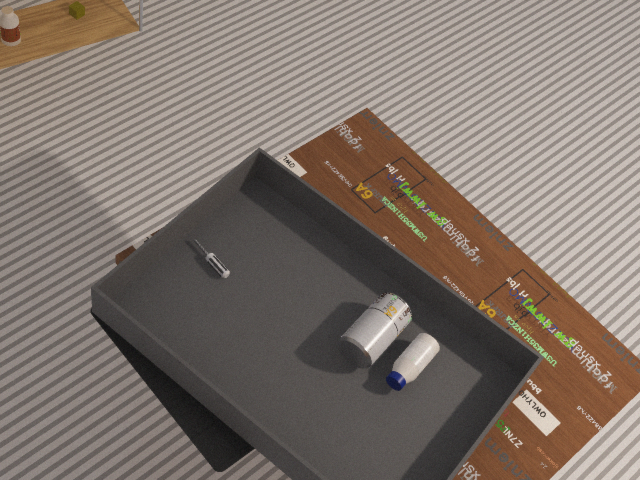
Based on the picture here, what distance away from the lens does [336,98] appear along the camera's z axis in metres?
2.760

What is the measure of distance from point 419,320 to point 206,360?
36.7cm

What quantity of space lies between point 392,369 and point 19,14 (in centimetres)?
175.4

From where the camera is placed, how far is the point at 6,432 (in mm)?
2053

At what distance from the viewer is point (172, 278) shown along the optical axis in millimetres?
1595

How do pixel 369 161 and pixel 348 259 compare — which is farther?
pixel 369 161

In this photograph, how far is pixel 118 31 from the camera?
2760 mm

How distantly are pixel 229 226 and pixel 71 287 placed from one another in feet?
2.469

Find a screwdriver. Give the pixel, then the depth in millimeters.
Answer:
(214, 262), 1607 millimeters

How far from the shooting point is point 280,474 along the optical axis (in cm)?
210.0

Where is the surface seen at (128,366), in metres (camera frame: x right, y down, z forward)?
(-0.433, 0.286, 2.185)

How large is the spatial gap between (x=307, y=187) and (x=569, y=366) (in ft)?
1.763

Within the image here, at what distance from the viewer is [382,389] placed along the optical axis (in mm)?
1542

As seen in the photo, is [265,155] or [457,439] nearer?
[457,439]

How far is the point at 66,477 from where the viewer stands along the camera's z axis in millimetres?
2020

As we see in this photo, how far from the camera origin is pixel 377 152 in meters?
1.828

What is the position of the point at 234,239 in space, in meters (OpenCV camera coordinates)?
(-0.147, -0.001, 1.659)

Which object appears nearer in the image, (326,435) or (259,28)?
(326,435)
